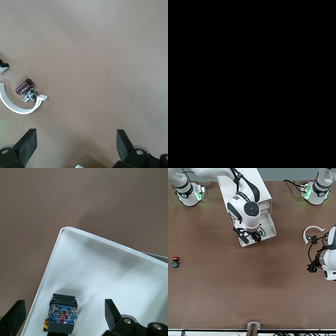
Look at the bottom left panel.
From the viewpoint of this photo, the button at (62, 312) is 168 mm away.
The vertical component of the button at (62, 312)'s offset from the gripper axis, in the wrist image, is 16 mm down.
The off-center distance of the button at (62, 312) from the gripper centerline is 3 mm to the left.
